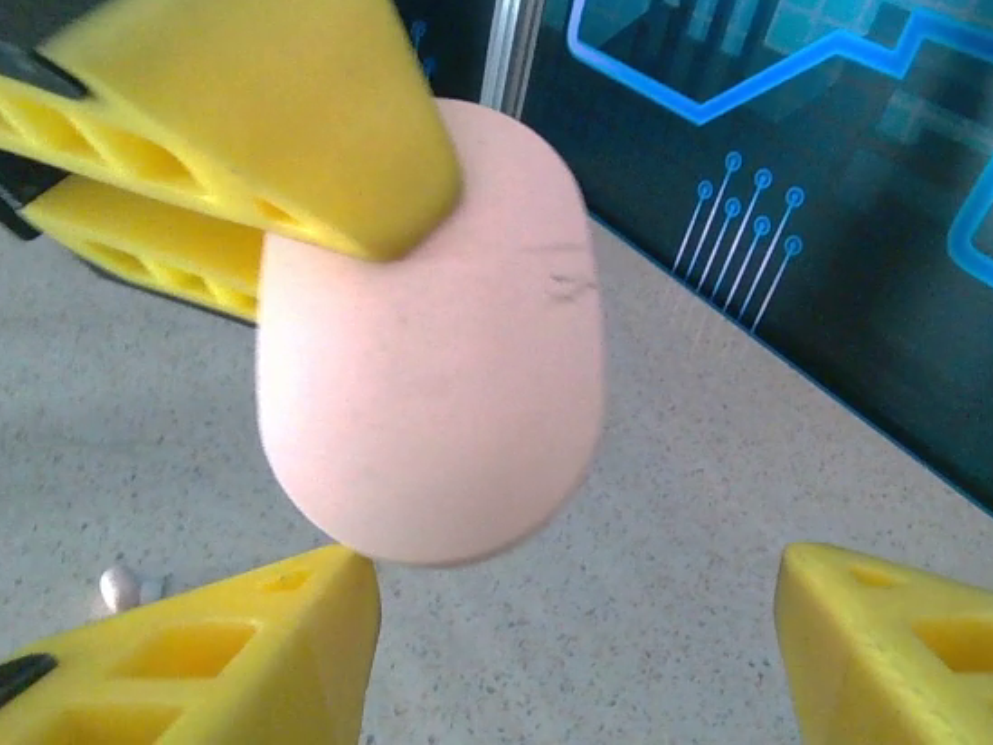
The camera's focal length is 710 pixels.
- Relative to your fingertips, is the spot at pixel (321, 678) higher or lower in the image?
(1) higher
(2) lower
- (2) lower
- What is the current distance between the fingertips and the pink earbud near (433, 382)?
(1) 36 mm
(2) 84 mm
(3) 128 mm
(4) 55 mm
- (1) 36 mm
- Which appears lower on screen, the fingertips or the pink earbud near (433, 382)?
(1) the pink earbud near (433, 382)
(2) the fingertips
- (2) the fingertips
